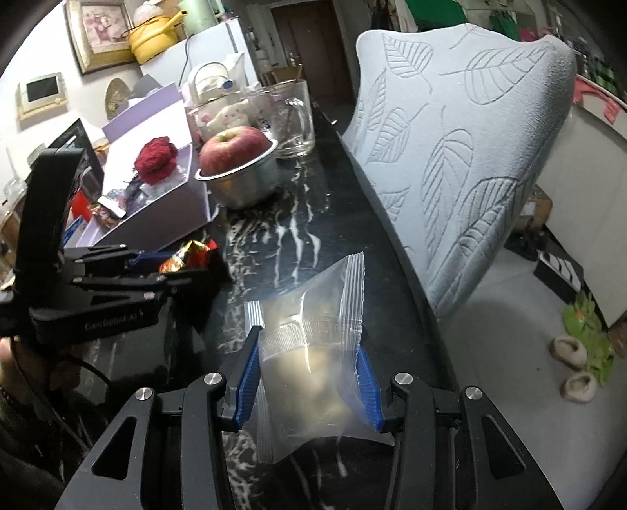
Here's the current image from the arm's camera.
how far away is the packet located at (188, 255) from pixel (197, 95)
(1) 159 mm
(2) 718 mm
(3) 338 mm
-> (3)
In three-dimensional space, how far apart are pixel (113, 340) and pixel (180, 217)?
(1) 17 mm
(2) 153 mm
(3) 35 mm
(4) 73 mm
-> (2)
How long would a straight line from pixel (229, 201) to pixel (116, 211) be?
(1) 239 mm
(2) 125 mm
-> (1)
What's the 3D distance pixel (329, 418) to pixel (341, 238)?
(1) 136 mm
(2) 76 mm
-> (1)
which one closer to camera, pixel (329, 418) or the packet located at (188, 255)?
(1) the packet located at (188, 255)
(2) pixel (329, 418)
-> (2)
Does pixel (116, 211) sit beyond the 200 mm mark from the camera?
(1) No
(2) Yes
-> (2)
Along the viewing direction, how far away is pixel (197, 95)?
(1) 312 mm
(2) 147 mm
-> (1)
